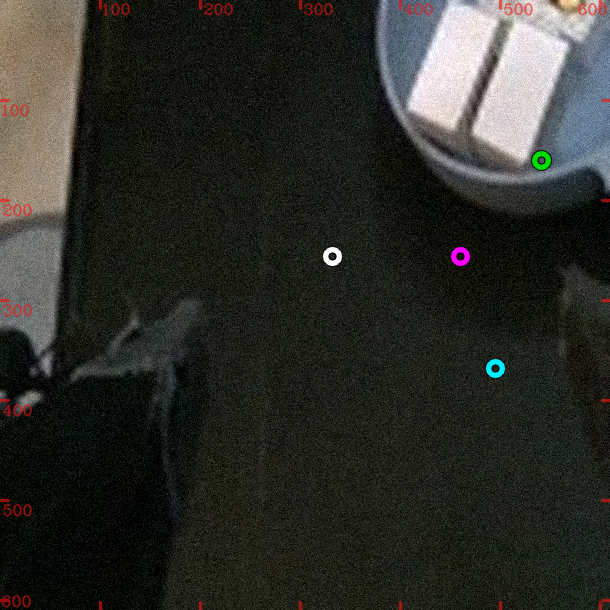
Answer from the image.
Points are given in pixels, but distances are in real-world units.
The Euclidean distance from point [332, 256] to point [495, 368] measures 4 inches.
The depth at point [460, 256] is 14 inches.
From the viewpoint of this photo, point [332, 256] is 15 inches away.
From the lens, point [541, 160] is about 13 inches away.
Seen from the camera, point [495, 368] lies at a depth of 13 inches.
